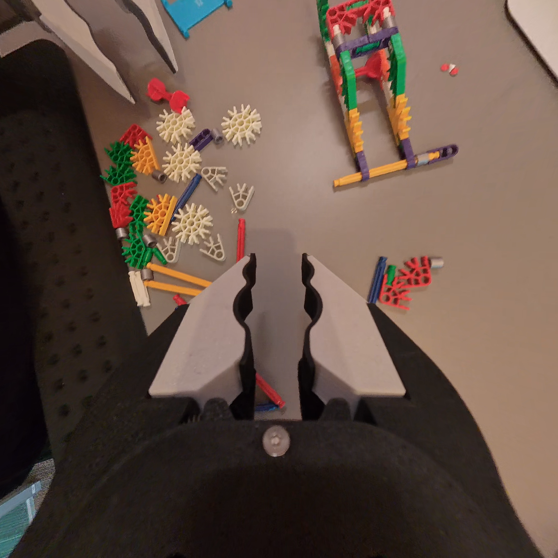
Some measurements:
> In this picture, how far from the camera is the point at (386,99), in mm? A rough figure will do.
209 mm
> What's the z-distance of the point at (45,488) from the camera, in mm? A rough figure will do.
1270 mm
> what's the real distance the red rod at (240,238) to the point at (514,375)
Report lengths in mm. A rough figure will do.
236 mm
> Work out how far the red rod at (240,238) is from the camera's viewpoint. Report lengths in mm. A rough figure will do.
207 mm
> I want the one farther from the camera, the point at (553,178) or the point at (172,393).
The point at (553,178)
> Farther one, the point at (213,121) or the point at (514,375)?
The point at (213,121)
